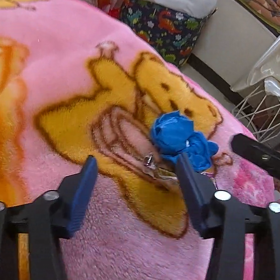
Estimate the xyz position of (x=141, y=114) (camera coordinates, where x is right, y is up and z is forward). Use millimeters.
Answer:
(2, 27, 194)

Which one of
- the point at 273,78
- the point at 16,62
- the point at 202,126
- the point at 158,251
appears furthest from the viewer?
the point at 273,78

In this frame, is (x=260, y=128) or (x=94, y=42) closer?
(x=94, y=42)

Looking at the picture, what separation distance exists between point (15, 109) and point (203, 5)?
3.303ft

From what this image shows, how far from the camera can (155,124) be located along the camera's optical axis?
0.603 ft

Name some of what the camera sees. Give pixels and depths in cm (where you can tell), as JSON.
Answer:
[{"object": "pink bear blanket", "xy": [48, 48], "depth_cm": 18.0}, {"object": "crumpled blue glove", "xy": [179, 138], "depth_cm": 17.7}, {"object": "shiny foil wrapper", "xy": [159, 170], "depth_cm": 17.6}, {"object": "white wire stool", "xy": [263, 109]}]

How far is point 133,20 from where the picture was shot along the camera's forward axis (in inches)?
35.71

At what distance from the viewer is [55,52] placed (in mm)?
179

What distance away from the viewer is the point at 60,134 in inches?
5.59

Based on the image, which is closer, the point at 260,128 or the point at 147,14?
the point at 147,14

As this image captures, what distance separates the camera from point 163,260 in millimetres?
132

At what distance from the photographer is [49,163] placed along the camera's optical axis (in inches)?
5.07

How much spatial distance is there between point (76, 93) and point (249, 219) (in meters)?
0.16

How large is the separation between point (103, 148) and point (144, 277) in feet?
0.37

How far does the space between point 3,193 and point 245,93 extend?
1399 mm

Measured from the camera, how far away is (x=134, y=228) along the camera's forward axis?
0.14m

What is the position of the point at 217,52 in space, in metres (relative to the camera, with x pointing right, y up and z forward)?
(0.582, 0.634, 1.213)

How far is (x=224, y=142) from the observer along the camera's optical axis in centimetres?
24.0
